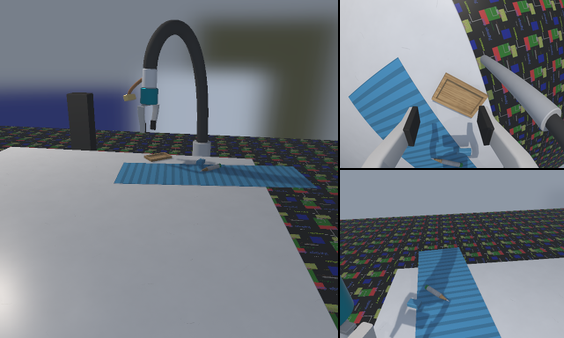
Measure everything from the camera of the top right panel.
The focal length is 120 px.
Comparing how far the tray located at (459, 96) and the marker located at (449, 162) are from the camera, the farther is the marker.
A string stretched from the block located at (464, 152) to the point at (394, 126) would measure twenty-one centimetres.
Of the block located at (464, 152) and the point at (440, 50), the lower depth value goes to the point at (440, 50).
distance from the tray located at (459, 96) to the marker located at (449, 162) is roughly twenty-five centimetres
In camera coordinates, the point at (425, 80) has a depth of twenty-five centimetres.
